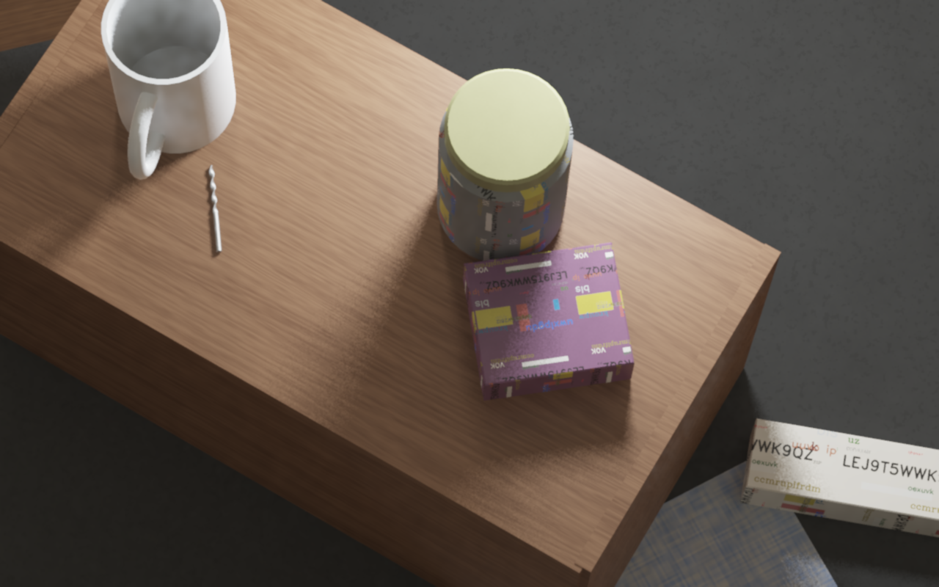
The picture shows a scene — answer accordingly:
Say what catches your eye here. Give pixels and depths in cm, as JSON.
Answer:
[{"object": "box", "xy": [548, 321], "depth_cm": 180.9}, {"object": "jar", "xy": [503, 165], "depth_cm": 173.9}]

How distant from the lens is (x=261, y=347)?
72.13 inches

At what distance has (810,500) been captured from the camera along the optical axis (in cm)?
199.7

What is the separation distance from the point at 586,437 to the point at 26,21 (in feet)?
4.70

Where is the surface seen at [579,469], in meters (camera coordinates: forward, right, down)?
(1.811, 0.063, 0.100)

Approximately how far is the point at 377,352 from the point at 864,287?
39.9 centimetres

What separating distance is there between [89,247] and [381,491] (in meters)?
0.22

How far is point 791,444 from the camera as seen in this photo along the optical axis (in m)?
2.00

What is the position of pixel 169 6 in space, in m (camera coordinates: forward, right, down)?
(1.837, -0.173, -0.165)

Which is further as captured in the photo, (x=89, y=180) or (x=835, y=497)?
(x=835, y=497)

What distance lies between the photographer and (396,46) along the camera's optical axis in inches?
74.67

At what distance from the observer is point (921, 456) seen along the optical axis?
2002 mm

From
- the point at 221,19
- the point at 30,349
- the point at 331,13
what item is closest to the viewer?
the point at 221,19

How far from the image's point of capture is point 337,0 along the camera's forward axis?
214.1cm

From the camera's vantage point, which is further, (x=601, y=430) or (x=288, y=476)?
(x=288, y=476)

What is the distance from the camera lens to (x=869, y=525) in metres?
2.03

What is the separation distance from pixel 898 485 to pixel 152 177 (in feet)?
1.67

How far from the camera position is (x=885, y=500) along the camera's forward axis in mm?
1992
